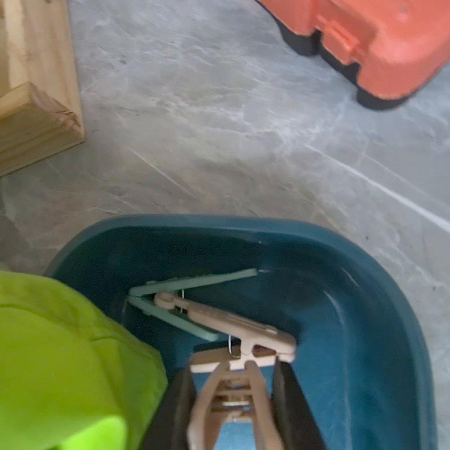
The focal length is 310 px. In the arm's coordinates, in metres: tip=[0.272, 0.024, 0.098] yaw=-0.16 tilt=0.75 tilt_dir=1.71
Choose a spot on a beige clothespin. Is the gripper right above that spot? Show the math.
Beige clothespin: pixel (230, 412)
Spot straight below the gripper: (234, 388)
Offset right in the image ≈ 0.000 m
Offset up in the image ≈ -0.005 m
Image right, in the arm's axes = (cos(yaw), sin(yaw)) = (cos(-0.16), sin(-0.16)) = (0.987, -0.159)
Image up, in the arm's axes = (-sin(yaw), cos(yaw)) = (0.159, 0.987)
Move = offset right × image right + offset up × image up = 0.000 × (0.987, -0.159) + (-0.005) × (0.159, 0.987) = (-0.001, -0.005) m
New position = tip + move = (0.272, 0.024) + (-0.001, -0.005) = (0.271, 0.019) m
Distance to move = √((-0.001)² + (-0.005)²) = 0.005 m
Lined up (within 0.02 m)? 0.005 < 0.02, so yes
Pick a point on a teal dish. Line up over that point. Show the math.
Teal dish: pixel (377, 315)
Spot straight below the gripper: (234, 388)
Offset right in the image ≈ 0.051 m
Offset up in the image ≈ 0.017 m
Image right, in the arm's axes = (cos(yaw), sin(yaw)) = (cos(-0.16), sin(-0.16)) = (0.987, -0.159)
Image up, in the arm's axes = (-sin(yaw), cos(yaw)) = (0.159, 0.987)
Move = offset right × image right + offset up × image up = 0.051 × (0.987, -0.159) + 0.017 × (0.159, 0.987) = (0.053, 0.009) m
New position = tip + move = (0.272, 0.024) + (0.053, 0.009) = (0.325, 0.033) m
Distance to move = √(0.053² + 0.009²) = 0.054 m
Lined up before moving (within 0.02 m)? 0.054 ≥ 0.02, so no
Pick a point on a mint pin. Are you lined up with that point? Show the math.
Mint pin: pixel (174, 285)
Spot straight below the gripper: (234, 388)
Offset right in the image ≈ -0.052 m
Offset up in the image ≈ 0.029 m
Image right, in the arm's axes = (cos(yaw), sin(yaw)) = (cos(-0.16), sin(-0.16)) = (0.987, -0.159)
Image up, in the arm's axes = (-sin(yaw), cos(yaw)) = (0.159, 0.987)
Move = offset right × image right + offset up × image up = -0.052 × (0.987, -0.159) + 0.029 × (0.159, 0.987) = (-0.047, 0.037) m
New position = tip + move = (0.272, 0.024) + (-0.047, 0.037) = (0.225, 0.061) m
Distance to move = √((-0.047)² + 0.037²) = 0.060 m
Lined up (within 0.02 m)? 0.060 ≥ 0.02, so no
